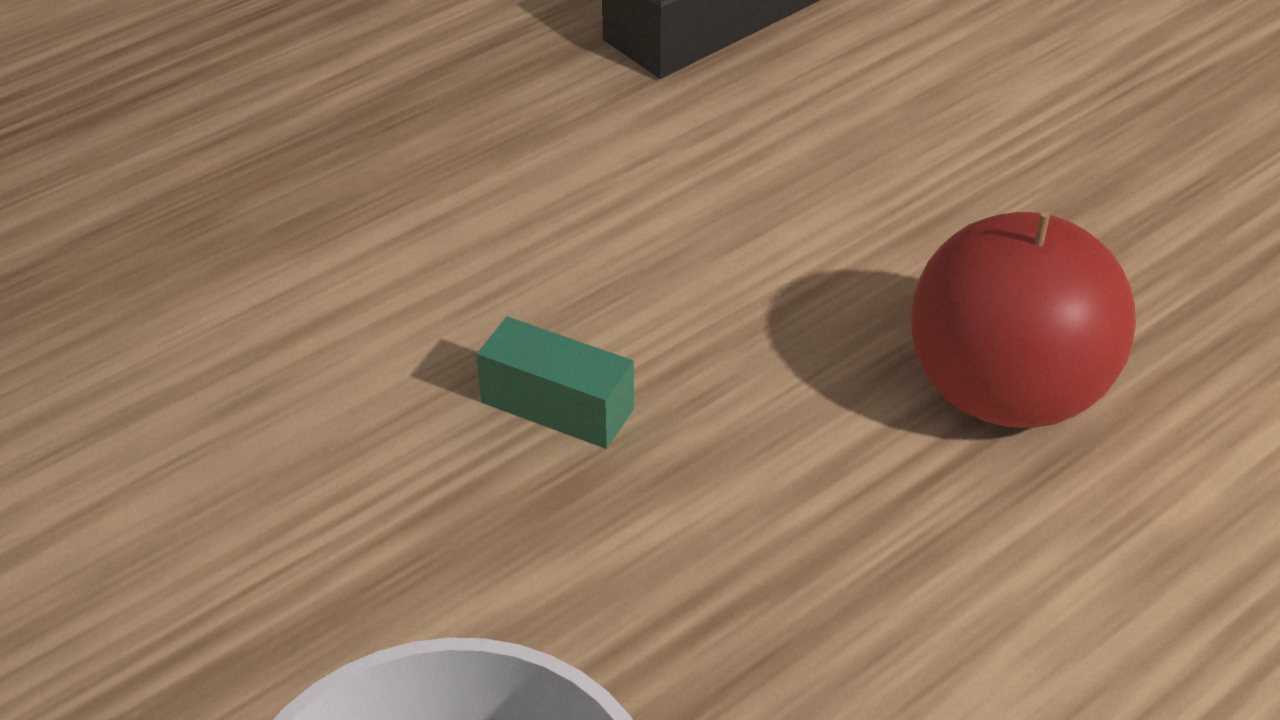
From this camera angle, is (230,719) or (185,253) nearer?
(230,719)

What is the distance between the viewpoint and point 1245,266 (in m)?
0.520

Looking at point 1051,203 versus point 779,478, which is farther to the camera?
point 1051,203

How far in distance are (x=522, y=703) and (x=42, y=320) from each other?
250 mm

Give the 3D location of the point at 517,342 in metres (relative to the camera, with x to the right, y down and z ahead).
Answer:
(-0.035, -0.005, 0.467)

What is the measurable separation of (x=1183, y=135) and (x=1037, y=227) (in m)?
0.161

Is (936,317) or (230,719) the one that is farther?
(936,317)

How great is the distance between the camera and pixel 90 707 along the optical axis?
0.404m

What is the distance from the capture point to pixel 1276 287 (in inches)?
20.20

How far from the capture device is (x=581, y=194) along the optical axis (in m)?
0.546

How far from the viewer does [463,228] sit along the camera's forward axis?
53.4cm

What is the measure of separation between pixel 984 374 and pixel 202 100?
0.994ft

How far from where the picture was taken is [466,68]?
0.598 metres

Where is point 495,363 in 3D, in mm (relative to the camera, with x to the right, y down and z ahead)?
(-41, 1, 463)

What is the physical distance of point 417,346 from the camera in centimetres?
49.5

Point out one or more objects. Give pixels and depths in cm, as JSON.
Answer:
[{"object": "block", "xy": [556, 381], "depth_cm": 45.6}]

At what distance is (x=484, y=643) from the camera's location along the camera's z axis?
32.4 centimetres

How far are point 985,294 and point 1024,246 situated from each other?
1.8 centimetres
